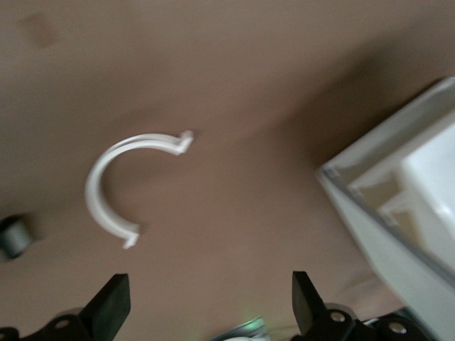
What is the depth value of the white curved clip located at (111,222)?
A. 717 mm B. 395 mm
B.
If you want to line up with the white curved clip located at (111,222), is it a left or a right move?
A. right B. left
B.
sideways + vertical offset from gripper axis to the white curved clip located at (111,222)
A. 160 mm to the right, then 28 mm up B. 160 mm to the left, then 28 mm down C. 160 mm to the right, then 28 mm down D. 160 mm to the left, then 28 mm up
B.
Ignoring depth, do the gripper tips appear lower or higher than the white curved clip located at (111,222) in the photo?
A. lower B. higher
A.
